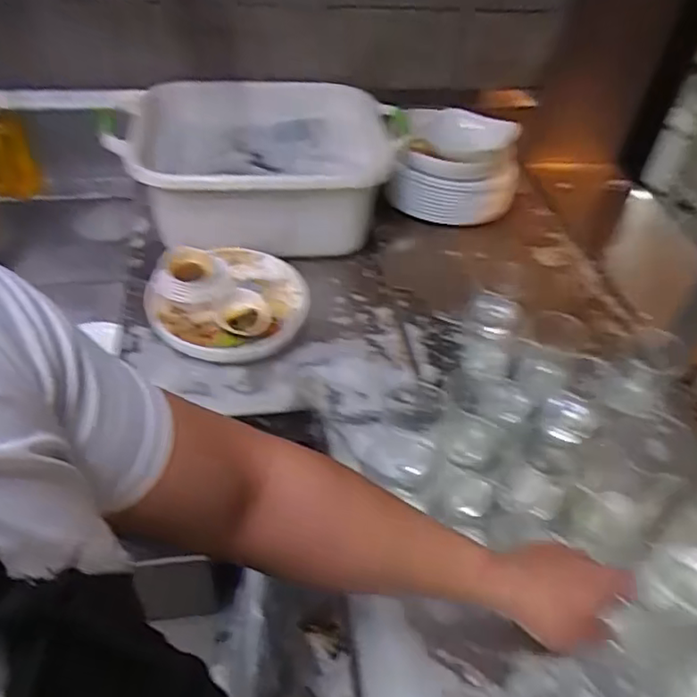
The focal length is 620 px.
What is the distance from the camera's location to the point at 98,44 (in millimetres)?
1072

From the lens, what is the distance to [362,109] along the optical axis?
103.5 centimetres

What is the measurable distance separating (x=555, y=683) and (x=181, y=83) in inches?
40.93

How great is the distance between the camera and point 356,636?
59.9 centimetres

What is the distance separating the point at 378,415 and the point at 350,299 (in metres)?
0.247

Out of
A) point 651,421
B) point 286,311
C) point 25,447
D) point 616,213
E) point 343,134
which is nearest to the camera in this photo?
point 25,447

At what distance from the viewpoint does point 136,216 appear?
1.127 m

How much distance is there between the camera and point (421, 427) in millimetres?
802

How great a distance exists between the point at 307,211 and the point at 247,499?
599mm

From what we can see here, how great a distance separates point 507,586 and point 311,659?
2.241 feet

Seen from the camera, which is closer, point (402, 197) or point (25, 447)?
point (25, 447)

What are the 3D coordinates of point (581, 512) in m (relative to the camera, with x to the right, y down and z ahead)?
(0.260, 0.184, 0.696)

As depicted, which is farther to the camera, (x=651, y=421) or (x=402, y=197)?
(x=402, y=197)

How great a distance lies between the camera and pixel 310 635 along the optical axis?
1.085 metres

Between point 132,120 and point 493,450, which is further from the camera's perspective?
point 132,120

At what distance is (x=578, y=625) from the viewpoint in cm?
53.4

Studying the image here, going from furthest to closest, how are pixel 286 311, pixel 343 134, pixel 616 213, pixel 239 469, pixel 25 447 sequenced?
1. pixel 616 213
2. pixel 343 134
3. pixel 286 311
4. pixel 239 469
5. pixel 25 447

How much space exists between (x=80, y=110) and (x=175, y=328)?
45.7 centimetres

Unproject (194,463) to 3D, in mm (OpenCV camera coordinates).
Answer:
(-101, 76, 407)

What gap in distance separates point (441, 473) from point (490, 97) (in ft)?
2.726

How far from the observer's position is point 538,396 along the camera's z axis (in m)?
0.808

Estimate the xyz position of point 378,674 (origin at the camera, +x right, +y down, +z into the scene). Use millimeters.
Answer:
(29, 307, 584)

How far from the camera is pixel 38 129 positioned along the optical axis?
41.76 inches
